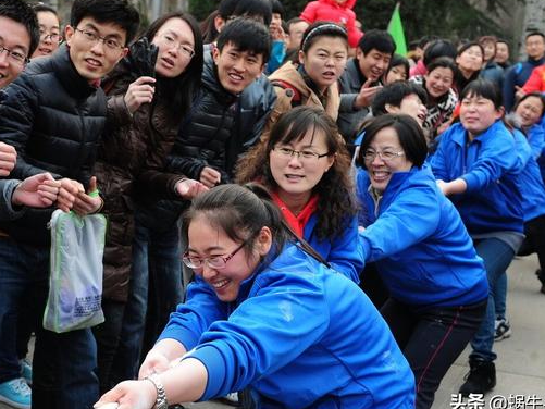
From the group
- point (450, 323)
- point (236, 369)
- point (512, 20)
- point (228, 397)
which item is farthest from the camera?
point (512, 20)

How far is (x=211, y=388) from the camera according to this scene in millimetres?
2030

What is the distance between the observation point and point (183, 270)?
482 cm

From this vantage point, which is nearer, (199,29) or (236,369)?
(236,369)

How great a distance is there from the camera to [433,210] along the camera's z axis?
3758mm

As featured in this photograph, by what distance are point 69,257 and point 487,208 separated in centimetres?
293

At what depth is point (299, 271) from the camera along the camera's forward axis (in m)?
2.37

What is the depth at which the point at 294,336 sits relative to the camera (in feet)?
7.30

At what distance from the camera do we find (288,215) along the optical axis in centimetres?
319

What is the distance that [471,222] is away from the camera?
530cm

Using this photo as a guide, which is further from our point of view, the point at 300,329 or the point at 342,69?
the point at 342,69

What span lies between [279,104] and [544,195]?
2.79 metres

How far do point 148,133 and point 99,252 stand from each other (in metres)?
0.80

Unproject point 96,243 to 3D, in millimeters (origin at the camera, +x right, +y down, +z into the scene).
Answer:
(-686, 150, 3338)

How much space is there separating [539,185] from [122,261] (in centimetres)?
385

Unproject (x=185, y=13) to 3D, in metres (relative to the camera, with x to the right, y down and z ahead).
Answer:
(-0.41, -0.91, 4.08)

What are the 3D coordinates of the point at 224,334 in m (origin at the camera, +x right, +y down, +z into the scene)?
(-0.12, 0.32, 2.13)

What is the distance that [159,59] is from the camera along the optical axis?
13.0ft

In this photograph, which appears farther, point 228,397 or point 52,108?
point 228,397

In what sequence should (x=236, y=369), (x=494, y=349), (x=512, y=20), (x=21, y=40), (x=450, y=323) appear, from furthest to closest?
(x=512, y=20)
(x=494, y=349)
(x=450, y=323)
(x=21, y=40)
(x=236, y=369)

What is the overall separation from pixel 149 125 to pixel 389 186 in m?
1.13

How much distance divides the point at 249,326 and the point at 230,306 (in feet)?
1.43

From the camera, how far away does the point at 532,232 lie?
6.77 metres
